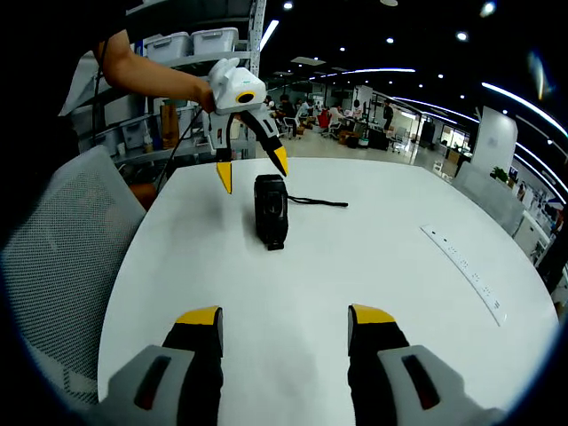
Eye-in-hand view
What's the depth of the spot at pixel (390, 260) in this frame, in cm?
About 26.0 centimeters from the camera.
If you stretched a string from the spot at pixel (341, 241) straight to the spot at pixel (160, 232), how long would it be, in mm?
Estimated: 311 millimeters.
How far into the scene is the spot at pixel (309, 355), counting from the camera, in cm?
Roughly 14.9 centimeters.
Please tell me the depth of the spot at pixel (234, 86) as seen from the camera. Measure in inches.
Depth: 7.3 inches.
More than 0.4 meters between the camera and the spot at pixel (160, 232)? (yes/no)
no
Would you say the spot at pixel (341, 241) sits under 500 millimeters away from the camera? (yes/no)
yes
